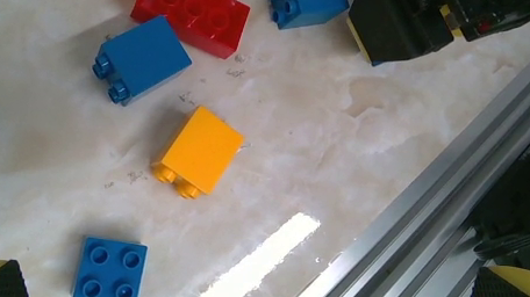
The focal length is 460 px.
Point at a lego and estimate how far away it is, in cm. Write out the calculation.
Position in the image: (197, 151)
Edge pixels: (175, 138), (222, 174)
Size in pixels = √((222 - 175)² + (174 - 138)²) = 59 px
Real size ≈ 3.2 cm
Depth = focal length · real size / size in pixels = 460 · 3.2 / 59 = 24.9 cm
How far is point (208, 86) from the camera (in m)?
0.286
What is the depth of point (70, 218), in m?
0.243
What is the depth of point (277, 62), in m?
0.309
